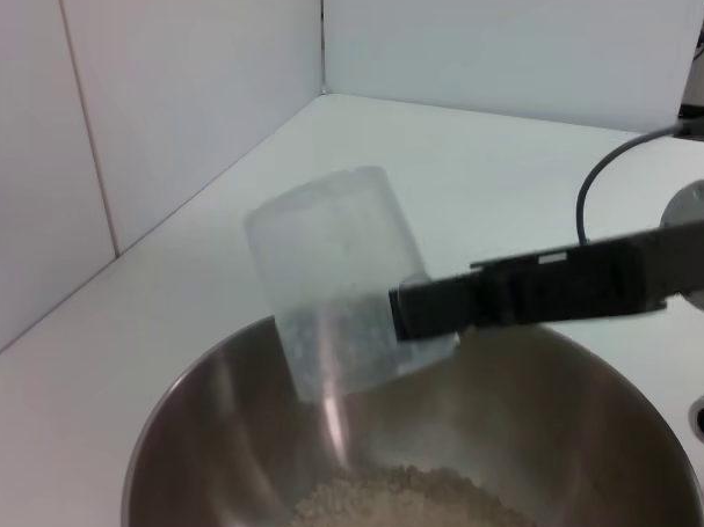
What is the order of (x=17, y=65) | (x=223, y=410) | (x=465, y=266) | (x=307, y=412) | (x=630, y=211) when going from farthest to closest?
(x=630, y=211) > (x=465, y=266) > (x=17, y=65) > (x=307, y=412) > (x=223, y=410)

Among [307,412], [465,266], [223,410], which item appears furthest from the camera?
[465,266]

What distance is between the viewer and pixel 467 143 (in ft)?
2.426

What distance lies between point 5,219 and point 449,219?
1.131ft

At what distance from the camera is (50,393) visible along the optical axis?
43.8cm

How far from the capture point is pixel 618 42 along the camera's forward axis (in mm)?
717

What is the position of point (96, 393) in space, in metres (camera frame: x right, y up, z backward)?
(-0.158, -0.081, -0.438)

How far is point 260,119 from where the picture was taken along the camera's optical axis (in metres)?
0.729

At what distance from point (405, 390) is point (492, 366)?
0.162 feet

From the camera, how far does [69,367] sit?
45.8 centimetres

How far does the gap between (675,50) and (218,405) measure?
59.5 cm

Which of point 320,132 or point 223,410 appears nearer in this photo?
point 223,410

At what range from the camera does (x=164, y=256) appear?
1.850 ft

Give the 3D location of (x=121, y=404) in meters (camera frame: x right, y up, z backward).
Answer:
(-0.140, -0.086, -0.430)

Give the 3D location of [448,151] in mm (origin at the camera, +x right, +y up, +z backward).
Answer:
(98, 115, -724)

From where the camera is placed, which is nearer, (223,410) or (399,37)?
(223,410)

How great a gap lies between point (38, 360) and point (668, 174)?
1.859ft

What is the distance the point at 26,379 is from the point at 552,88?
588 mm

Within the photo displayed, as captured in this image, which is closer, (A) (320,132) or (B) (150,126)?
(B) (150,126)

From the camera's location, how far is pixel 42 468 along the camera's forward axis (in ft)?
1.280

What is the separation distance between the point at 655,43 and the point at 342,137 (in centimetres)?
32.2

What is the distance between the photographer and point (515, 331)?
35.9 centimetres

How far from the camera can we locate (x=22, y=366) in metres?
0.457
